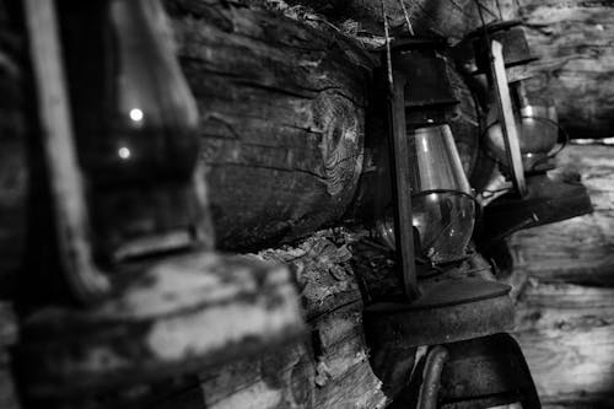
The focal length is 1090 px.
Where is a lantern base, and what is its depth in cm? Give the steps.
Pixel: (442, 315)
Endpoints: (366, 328), (511, 301)
Span in pixels = sqrt((511 - 366)^2 + (328 - 301)^2) = 147 px
Actual span: about 15.1 cm
Depth = focal length * actual span / span in pixels = 1090 * 15.1 / 147 = 112.0 cm
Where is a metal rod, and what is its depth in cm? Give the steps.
Pixel: (403, 190)
Endpoints: (396, 75), (410, 301)
Span in pixels = sqrt((410 - 396)^2 + (301 - 75)^2) = 226 px
Actual span: about 22.8 cm
Depth = focal length * actual span / span in pixels = 1090 * 22.8 / 226 = 110.0 cm
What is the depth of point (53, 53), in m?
0.71
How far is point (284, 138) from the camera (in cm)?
98.9
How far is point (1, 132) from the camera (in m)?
0.72
